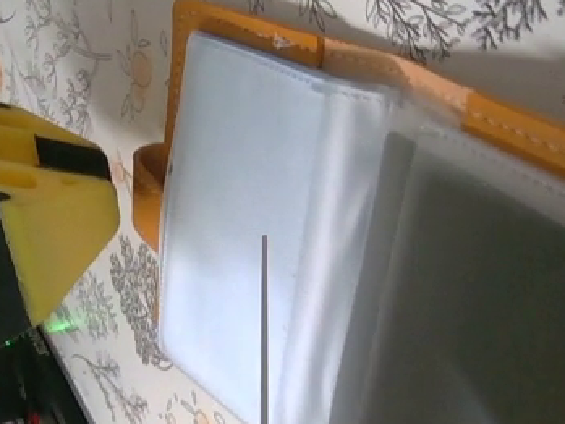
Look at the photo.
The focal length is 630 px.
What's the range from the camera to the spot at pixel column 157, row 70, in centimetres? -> approx. 19.9 cm
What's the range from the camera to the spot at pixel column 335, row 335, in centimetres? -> approx. 13.8 cm
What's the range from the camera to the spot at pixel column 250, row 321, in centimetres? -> approx. 15.7 cm
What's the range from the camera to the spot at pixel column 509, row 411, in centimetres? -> approx. 10.5 cm
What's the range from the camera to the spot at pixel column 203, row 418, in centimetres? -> approx. 21.7 cm
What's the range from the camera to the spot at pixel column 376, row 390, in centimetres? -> approx. 13.1 cm
